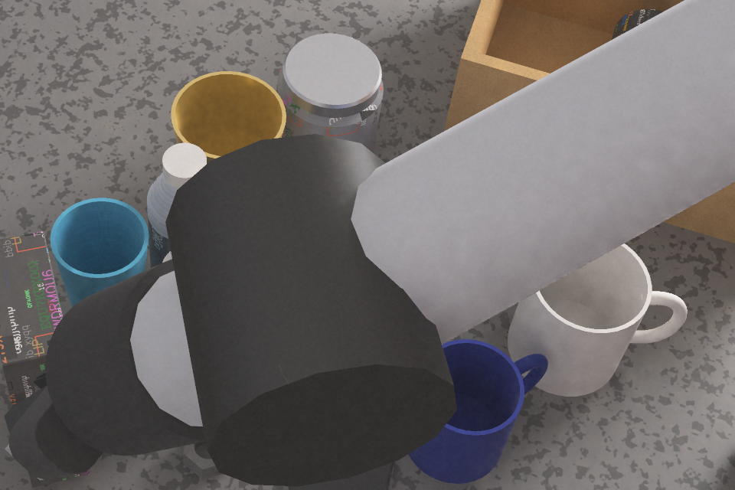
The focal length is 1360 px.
viewer distance to the jar at (331, 89): 40.8 inches.
the spot at pixel (134, 135) depth estimate: 43.9 inches.
nearer item, the spot at pixel (283, 4) vs the spot at pixel (567, 289): The spot at pixel (567, 289).
the mug at (595, 306) z distance from camera: 41.5 inches.
